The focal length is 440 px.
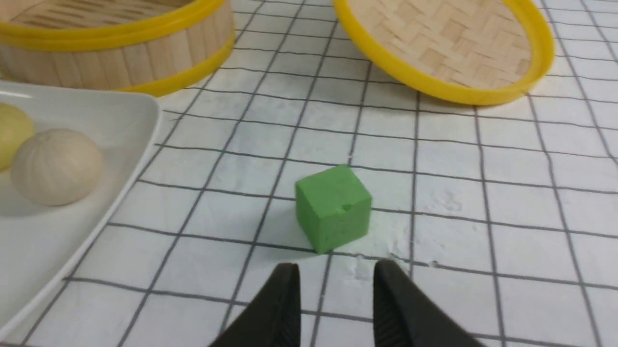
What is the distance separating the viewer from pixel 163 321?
0.233m

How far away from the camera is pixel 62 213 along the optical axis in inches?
11.05

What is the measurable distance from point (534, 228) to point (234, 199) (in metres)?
0.196

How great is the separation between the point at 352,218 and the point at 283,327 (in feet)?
0.553

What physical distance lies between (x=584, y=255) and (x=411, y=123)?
158 mm

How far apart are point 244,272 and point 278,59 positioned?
25.6 centimetres

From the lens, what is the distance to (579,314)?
236mm

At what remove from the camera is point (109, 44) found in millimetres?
344

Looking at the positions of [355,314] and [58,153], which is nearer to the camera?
[355,314]

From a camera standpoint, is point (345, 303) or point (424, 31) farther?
point (424, 31)

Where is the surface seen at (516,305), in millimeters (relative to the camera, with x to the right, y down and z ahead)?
(108, 68, 240)

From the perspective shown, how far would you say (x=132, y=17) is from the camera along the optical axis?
448mm

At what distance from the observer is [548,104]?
1.248ft

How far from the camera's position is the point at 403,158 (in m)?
0.329

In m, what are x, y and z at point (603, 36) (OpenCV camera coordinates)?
(0.308, -0.157, 0.474)

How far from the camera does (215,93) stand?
0.394m

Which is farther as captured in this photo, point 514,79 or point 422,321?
point 514,79

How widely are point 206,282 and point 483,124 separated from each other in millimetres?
251

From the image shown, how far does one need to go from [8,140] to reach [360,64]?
29.9cm

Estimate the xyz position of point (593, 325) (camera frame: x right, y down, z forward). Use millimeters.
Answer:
(145, 76, 231)

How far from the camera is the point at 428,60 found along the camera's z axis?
15.43 inches

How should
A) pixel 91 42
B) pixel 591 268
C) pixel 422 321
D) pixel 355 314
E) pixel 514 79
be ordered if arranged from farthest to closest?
pixel 514 79
pixel 91 42
pixel 591 268
pixel 355 314
pixel 422 321

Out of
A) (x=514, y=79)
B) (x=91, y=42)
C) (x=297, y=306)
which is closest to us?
(x=297, y=306)
